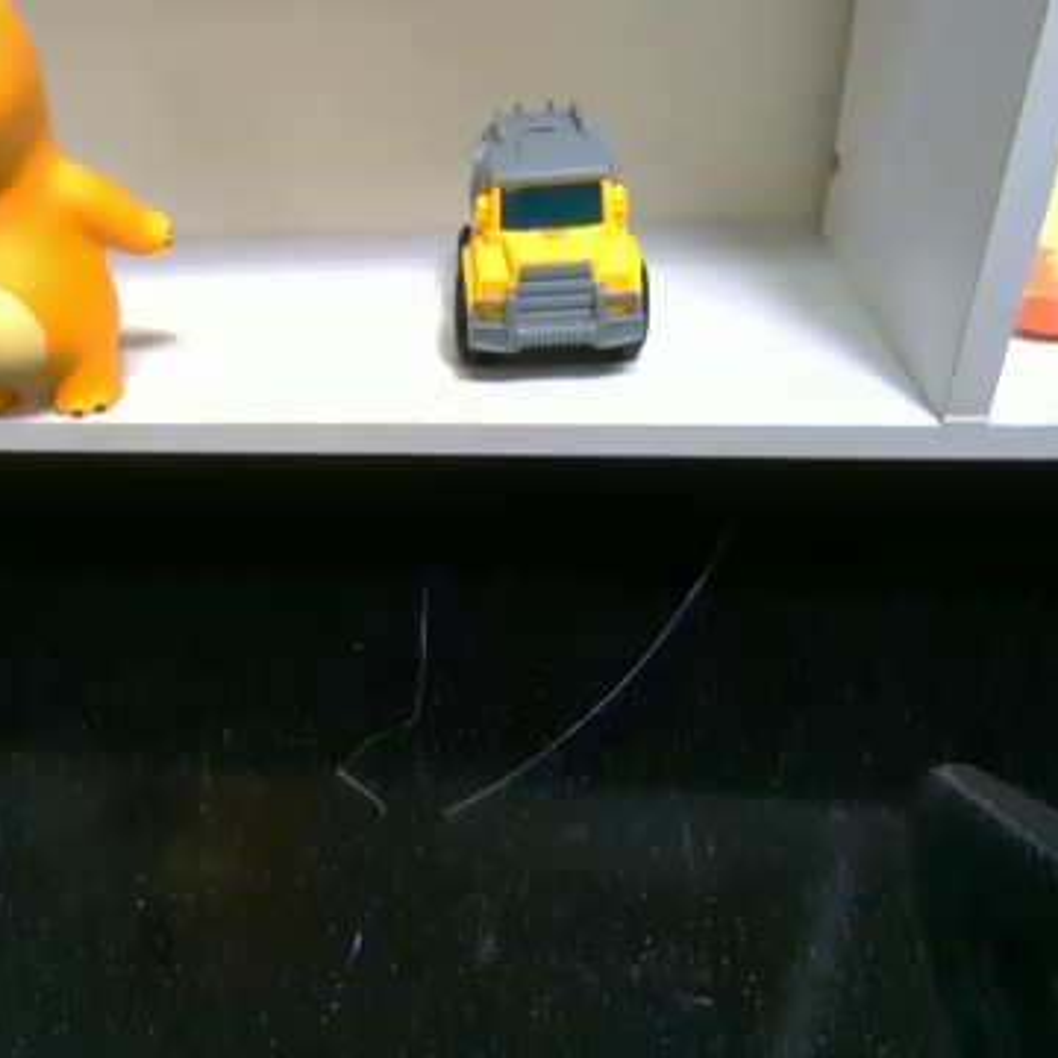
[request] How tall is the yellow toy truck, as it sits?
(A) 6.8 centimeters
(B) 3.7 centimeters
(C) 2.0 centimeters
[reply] A
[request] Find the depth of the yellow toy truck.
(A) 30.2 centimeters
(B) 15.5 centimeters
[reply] A
